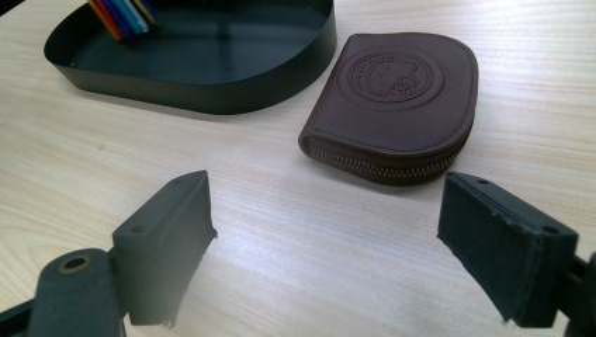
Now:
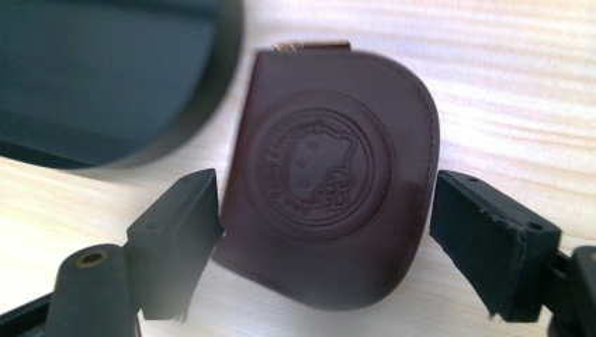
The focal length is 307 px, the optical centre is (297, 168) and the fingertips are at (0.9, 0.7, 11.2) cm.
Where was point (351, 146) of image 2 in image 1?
[414, 66]
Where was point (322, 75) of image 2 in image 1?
[394, 40]
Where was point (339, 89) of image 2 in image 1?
[405, 44]
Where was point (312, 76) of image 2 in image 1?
[386, 40]
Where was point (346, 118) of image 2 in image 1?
[411, 55]
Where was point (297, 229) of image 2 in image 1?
[375, 104]
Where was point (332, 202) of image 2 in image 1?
[402, 92]
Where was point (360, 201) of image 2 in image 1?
[422, 91]
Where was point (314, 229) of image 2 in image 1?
[387, 104]
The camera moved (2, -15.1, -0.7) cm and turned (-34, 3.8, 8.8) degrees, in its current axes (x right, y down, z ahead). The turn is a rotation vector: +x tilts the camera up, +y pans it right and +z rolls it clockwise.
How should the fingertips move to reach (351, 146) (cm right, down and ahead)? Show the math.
In image 1: (414, 66)
Lens distortion: small
With the camera's turn undone = (414, 66) rotated by (34, -3.8, -8.8) degrees = (405, -252)
Disparity in y = -252 - 146 = -398 px
Pixels from centre = -252 - 168 = -420 px
Depth = (focal length · move down - pixels from centre · move ahead) / disparity = (307 · (-15.1) - (-420) · (-0.7)) / (-398) = (-4635.7 - 294) / (-398) = -4929.7 / (-398) = 12.4 cm
Right of the camera = (x - centre x) · depth / focal length = (351 - 297) · 12.4 / 307 = 2.2 cm
Down from the camera = (y - centre y) · depth / focal length = (146 - 168) · 12.4 / 307 = -0.9 cm
From the fingertips = (right, down, depth) - fingertips = (2.2, -0.9, 12.4) - (0.9, 0.7, 11.2) = (1.3, -1.6, 1.2) cm
Between the fingers? no
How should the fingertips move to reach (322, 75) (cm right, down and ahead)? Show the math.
In image 1: (394, 40)
Lens distortion: small
With the camera's turn undone = (394, 40) rotated by (34, -3.8, -8.8) degrees = (376, -316)
Disparity in y = -316 - 75 = -391 px
Pixels from centre = -316 - 168 = -484 px
Depth = (focal length · move down - pixels from centre · move ahead) / disparity = (307 · (-15.1) - (-484) · (-0.7)) / (-391) = (-4635.7 - 338.8) / (-391) = -4974.5 / (-391) = 12.7 cm
Right of the camera = (x - centre x) · depth / focal length = (322 - 297) · 12.7 / 307 = 1.0 cm
Down from the camera = (y - centre y) · depth / focal length = (75 - 168) · 12.7 / 307 = -3.8 cm
From the fingertips = (right, down, depth) - fingertips = (1.0, -3.8, 12.7) - (0.9, 0.7, 11.2) = (0.1, -4.5, 1.5) cm
Between the fingers? no
